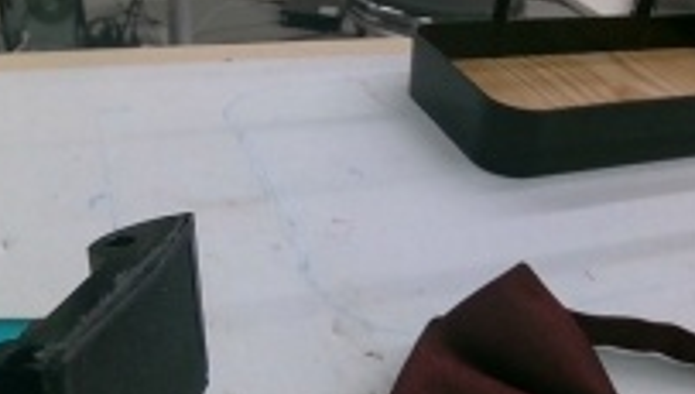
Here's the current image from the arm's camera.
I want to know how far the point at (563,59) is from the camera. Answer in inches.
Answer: 15.1 in
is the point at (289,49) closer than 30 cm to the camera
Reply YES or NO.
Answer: NO
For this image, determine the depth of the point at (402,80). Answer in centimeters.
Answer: 36.9 cm
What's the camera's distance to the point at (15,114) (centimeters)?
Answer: 31.2 cm
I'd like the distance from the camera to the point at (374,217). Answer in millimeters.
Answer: 265 mm
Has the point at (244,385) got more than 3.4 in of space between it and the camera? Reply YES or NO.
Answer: YES
